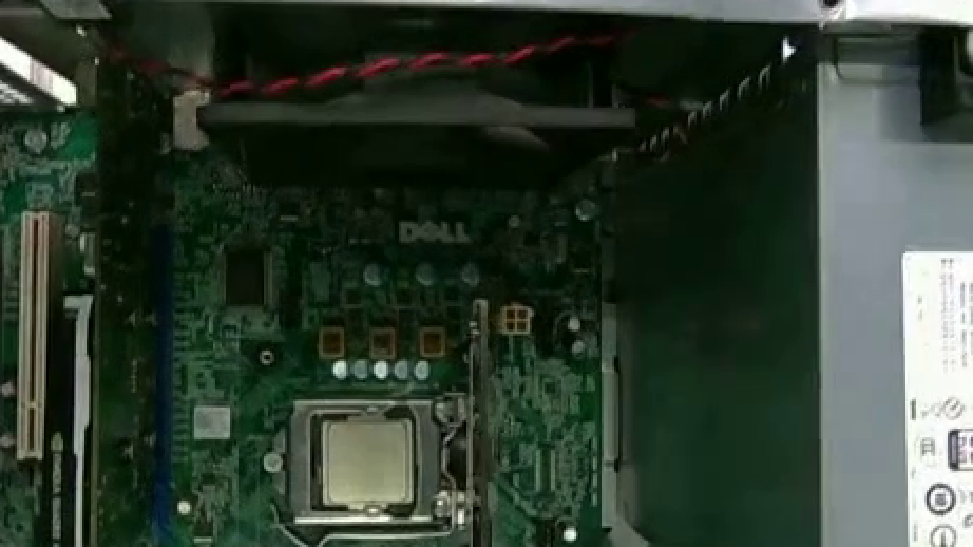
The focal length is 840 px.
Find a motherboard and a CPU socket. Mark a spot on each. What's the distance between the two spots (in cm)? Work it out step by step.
Motherboard: at (243, 412), depth ≈ 30.7 cm
CPU socket: at (364, 459), depth ≈ 30.4 cm
Offset in the image plane ≈ 4.7 cm
Depth offset = 30.7 − 30.4 = 0.3 cm
Total distance = √(offset in the image plane² + depth offset²) = √(4.7² + 0.3²) = 4.7 cm
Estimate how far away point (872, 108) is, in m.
0.177
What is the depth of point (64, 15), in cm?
16.9
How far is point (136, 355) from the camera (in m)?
0.265
